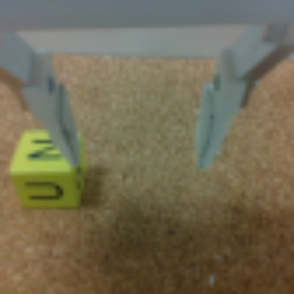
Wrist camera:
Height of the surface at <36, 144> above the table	3.5 centimeters.
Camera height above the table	19.2 centimeters.
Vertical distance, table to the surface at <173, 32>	2.2 centimeters.
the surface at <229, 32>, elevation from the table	2.2 centimeters.
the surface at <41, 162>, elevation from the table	3.5 centimeters.
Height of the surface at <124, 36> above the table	1.8 centimeters.
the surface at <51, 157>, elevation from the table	3.5 centimeters.
